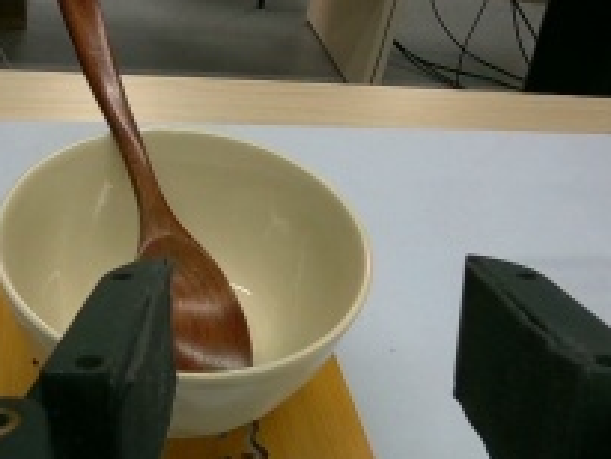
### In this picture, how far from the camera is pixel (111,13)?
approx. 204.8 cm

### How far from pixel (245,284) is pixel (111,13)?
approx. 200.9 cm

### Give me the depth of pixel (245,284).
approx. 26.4 cm

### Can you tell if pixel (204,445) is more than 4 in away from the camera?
yep

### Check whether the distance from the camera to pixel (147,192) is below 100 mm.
nope

